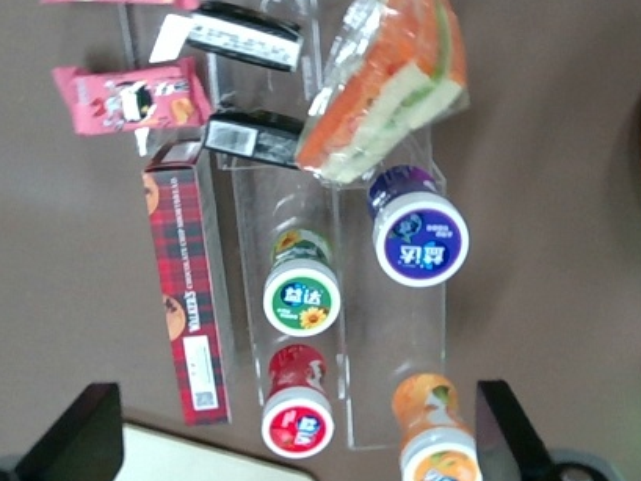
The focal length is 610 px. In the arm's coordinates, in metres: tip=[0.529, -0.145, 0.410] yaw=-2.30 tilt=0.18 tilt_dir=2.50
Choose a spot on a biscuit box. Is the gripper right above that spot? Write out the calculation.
Biscuit box: at (176, 177)
Going straight down, the gripper lands at: (321, 149)
Offset right in the picture ≈ -0.113 m
Offset up in the picture ≈ -0.039 m
Picture right, in the arm's axes = (cos(yaw), sin(yaw)) = (cos(-2.30), sin(-2.30)) = (-0.666, -0.746)
Picture up, in the arm's axes = (-sin(yaw), cos(yaw)) = (0.746, -0.666)
Move = offset right × picture right + offset up × picture up = -0.113 × (-0.666, -0.746) + (-0.039) × (0.746, -0.666) = (0.046, 0.110) m
Goal = tip + move = (0.529, -0.145) + (0.046, 0.110) = (0.575, -0.035) m
Length of the move = √(0.046² + 0.110²) = 0.119 m
Lined up (within 0.02 m)? 0.119 ≥ 0.02, so no
